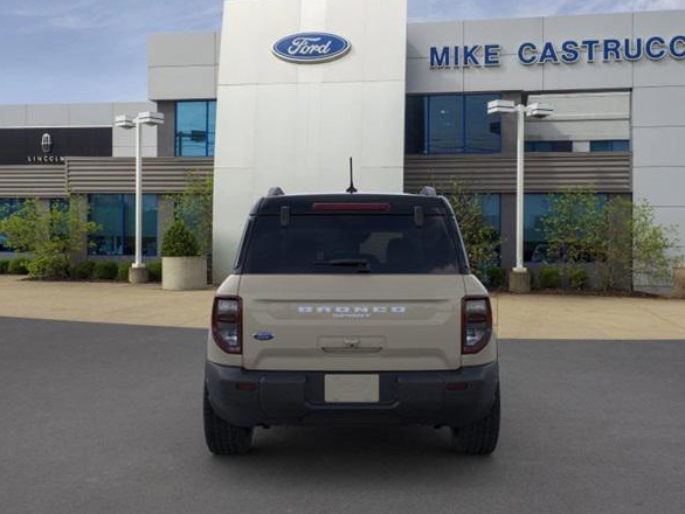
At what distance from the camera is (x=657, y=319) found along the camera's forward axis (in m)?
14.0

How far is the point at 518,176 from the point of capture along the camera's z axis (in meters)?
20.2

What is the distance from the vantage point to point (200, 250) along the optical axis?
20.5 m

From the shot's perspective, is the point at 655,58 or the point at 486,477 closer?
the point at 486,477

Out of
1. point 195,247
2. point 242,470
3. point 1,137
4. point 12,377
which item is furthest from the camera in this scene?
point 1,137

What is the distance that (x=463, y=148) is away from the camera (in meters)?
23.1

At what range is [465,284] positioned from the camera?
4332mm

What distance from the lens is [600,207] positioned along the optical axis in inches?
836

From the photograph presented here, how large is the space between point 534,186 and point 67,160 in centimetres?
1659

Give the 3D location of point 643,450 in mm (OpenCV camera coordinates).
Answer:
(2253, 1448, 5141)

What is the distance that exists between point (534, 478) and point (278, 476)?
1.67 meters

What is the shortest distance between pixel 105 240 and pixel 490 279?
46.3 feet

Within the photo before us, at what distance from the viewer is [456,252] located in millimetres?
4455

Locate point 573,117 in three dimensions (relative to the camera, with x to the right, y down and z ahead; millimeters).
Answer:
(10247, -6200, 30379)

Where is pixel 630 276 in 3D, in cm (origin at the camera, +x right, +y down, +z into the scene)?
(869, 58, 2067)

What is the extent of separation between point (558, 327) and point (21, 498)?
10.2m

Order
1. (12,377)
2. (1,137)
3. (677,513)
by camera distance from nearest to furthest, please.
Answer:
(677,513) → (12,377) → (1,137)

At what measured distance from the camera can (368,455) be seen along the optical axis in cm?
502

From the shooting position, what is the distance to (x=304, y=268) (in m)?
4.41

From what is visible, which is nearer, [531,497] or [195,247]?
[531,497]

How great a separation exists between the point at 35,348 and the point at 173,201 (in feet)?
48.6

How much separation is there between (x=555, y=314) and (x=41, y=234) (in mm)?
17652

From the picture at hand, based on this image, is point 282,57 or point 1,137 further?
point 1,137
